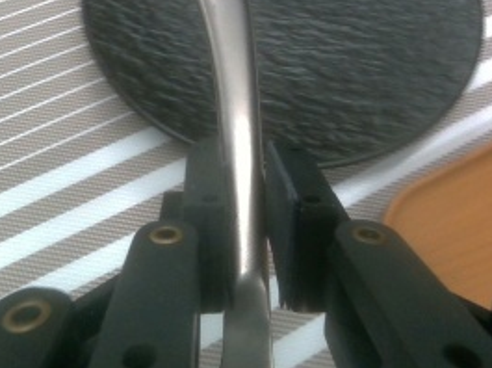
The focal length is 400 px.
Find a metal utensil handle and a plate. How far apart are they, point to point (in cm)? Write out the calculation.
Metal utensil handle: pixel (234, 110), depth ≈ 9.4 cm
Plate: pixel (333, 26), depth ≈ 21.6 cm
Offset across the image ≈ 8.3 cm
Depth offset = 21.6 - 9.4 = 12.2 cm
Total distance = sqrt(offset across the image^2 + depth offset^2) = sqrt(8.3^2 + 12.2^2) = 14.8 cm
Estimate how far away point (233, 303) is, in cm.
8.5
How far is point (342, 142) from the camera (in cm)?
18.1
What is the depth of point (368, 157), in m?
0.174
